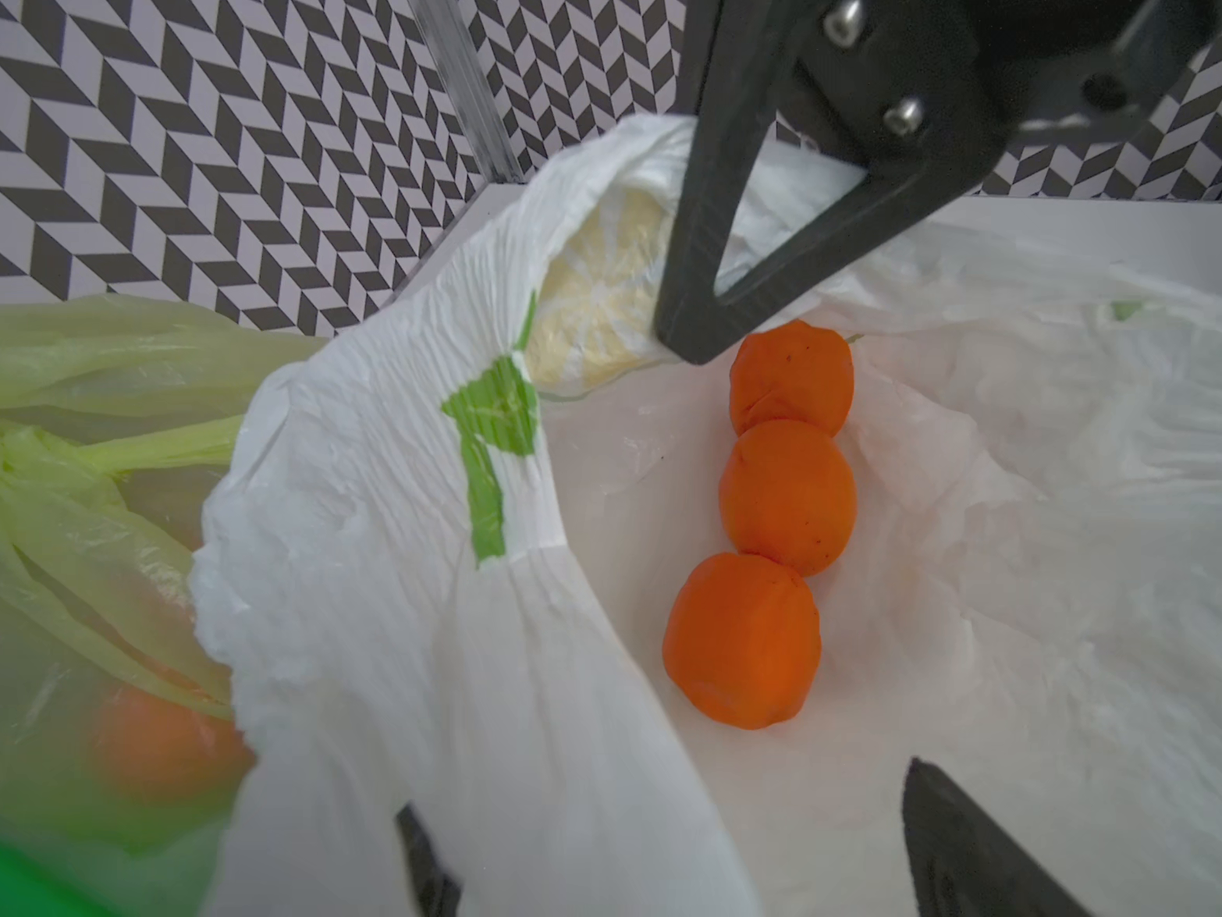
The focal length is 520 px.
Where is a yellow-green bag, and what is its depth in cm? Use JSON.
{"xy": [51, 421], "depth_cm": 19.5}
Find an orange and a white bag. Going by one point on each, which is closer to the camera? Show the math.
Orange: pixel (744, 619), depth ≈ 22.2 cm
White bag: pixel (1202, 404), depth ≈ 11.2 cm
Comparison: 11.2 < 22.2
Closer to the camera: white bag
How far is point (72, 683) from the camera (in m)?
0.198
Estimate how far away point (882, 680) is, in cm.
25.7
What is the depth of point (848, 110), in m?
0.108
